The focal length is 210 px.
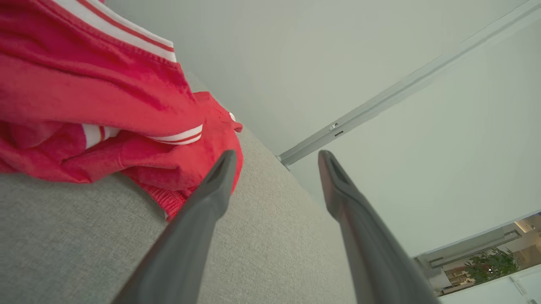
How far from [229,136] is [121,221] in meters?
0.132

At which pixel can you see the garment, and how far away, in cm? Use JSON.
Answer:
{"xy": [93, 101], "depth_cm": 12.8}

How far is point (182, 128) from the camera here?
0.602 ft

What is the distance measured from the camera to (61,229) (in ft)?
0.450

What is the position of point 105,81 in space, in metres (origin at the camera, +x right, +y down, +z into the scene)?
(-0.116, -0.045, 0.143)

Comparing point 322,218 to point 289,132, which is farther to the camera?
point 289,132

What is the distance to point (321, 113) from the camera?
74.3 cm

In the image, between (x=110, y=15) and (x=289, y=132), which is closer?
(x=110, y=15)

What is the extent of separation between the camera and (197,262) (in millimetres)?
63

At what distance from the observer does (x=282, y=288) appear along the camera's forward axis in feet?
0.888

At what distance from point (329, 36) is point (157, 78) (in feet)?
1.880

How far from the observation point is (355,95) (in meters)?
0.700

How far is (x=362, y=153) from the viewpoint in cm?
83.1

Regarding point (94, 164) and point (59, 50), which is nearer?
point (59, 50)

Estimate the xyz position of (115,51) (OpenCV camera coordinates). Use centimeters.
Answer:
(-11.0, -6.7, 14.3)

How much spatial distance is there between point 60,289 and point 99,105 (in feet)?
0.399

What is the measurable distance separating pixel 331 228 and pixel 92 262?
498mm

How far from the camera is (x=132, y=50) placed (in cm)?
15.2
